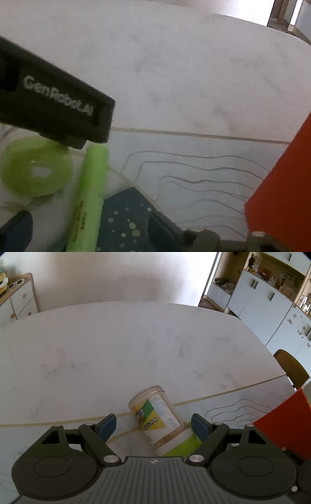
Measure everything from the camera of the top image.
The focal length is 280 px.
What depth does the camera see the lime-green cylinder tube at pixel (88,203) at (cm)? Leave out the unit.
16.0

Which is the more faraway one, the surface at (105,151) or the round lime-green lid at pixel (35,171)?
surface at (105,151)

Which one is less deep in the scene, the surface at (163,112) or the surface at (147,171)?
surface at (147,171)

What's the camera's distance to the surface at (282,69) (cm)? Leave out the unit.
35.8

Distance between the round lime-green lid at pixel (35,171) and the surface at (203,20) please
I need it in cm. Leave out the unit.
35.9

Depth order question: does the surface at (203,20) come after the surface at (66,106) going away from the camera? Return a boolean.
True

the surface at (225,116) further than 10 centimeters from cam
Return a boolean.
True

Not the pixel distance, the real one: how far is the lime-green cylinder tube at pixel (88,203) from the surface at (105,151) (cm)? Leave out the unit.
4.6

